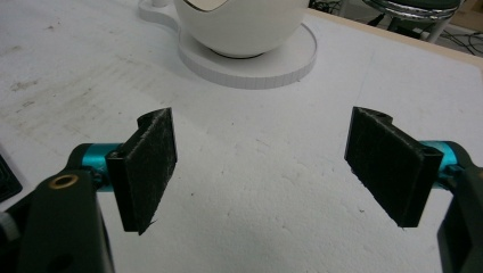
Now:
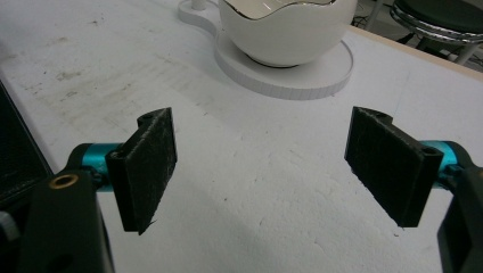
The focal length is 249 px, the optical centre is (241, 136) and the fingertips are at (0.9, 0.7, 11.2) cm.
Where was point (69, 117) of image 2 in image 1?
[27, 128]
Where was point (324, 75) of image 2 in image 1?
[288, 62]
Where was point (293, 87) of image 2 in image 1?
[257, 76]
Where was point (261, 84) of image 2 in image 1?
[225, 77]
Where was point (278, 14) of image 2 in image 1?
[232, 2]
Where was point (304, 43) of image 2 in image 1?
[262, 31]
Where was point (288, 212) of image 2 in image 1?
[256, 200]
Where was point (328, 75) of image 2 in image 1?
[292, 61]
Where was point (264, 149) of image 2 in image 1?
[230, 141]
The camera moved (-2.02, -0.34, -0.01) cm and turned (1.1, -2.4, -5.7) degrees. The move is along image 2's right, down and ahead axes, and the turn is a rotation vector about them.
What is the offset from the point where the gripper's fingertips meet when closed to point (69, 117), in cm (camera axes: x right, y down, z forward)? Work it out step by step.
Same point in image 1: (27, 128)
Lens distortion: small
Corrected for the turn = (27, 128) rotated by (-1.1, 2.4, 5.7) degrees = (46, 113)
Shift in x = 46 − 69 = -23 px
Pixels from centre = 46 − 241 = -195 px
Depth = (focal length × move right − pixels from centre × move ahead) / shift = (249 × (-2.02) − (-195) × (-0.01)) / (-23) = (-502.98 − 1.95) / (-23) = -504.93 / (-23) = 22.0 cm
Right of the camera = (x − centre x) × depth / focal length = (69 − 241) × 22.0 / 249 = -15.2 cm
Down from the camera = (y − centre y) × depth / focal length = (117 − 136) × 22.0 / 249 = -1.7 cm
From the fingertips = (right, down, depth) − fingertips = (-15.2, -1.7, 22.0) − (0.9, 0.7, 11.2) = (-16.1, -2.4, 10.8) cm
Is that point where the fingertips would close? no
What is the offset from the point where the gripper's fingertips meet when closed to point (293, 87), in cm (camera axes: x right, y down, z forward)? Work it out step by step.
Same point in image 1: (257, 76)
Lens distortion: small
Corrected for the turn = (257, 76) rotated by (-1.1, 2.4, 5.7) degrees = (273, 83)
Shift in x = 273 − 293 = -20 px
Pixels from centre = 273 − 241 = 32 px
Depth = (focal length × move right − pixels from centre × move ahead) / shift = (249 × (-2.02) − 32 × (-0.01)) / (-20) = (-502.98 − (-0.32)) / (-20) = -502.66 / (-20) = 25.1 cm
Right of the camera = (x − centre x) × depth / focal length = (293 − 241) × 25.1 / 249 = 5.2 cm
Down from the camera = (y − centre y) × depth / focal length = (87 − 136) × 25.1 / 249 = -4.9 cm
From the fingertips = (right, down, depth) − fingertips = (5.2, -4.9, 25.1) − (0.9, 0.7, 11.2) = (4.3, -5.6, 13.9) cm
Is that point where the fingertips would close? no
